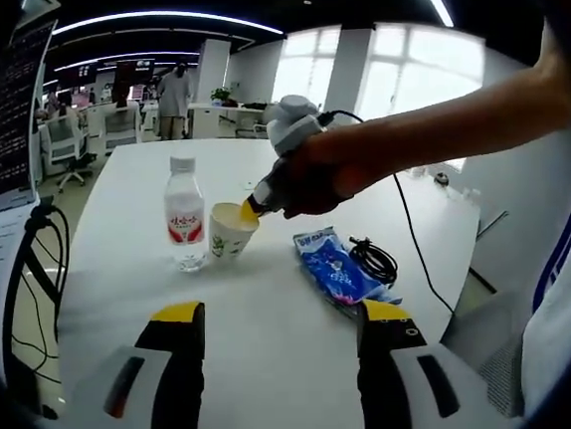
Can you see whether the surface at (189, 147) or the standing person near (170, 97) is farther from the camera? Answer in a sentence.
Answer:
Given the surface at (189, 147) and the standing person near (170, 97), the farther one from the lens is the standing person near (170, 97).
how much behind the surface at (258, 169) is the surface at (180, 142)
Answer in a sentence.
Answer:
With the surface at (258, 169) set to zero depth, the surface at (180, 142) sits at 142 millimeters.
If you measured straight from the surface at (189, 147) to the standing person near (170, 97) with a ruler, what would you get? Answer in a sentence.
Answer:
The standing person near (170, 97) lies at a distance from the surface at (189, 147) of about 2008 millimeters.
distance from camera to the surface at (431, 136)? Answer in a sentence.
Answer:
The surface at (431, 136) is at a depth of 149 millimeters.
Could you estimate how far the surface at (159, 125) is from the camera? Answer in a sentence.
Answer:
The surface at (159, 125) is at a depth of 2293 millimeters.
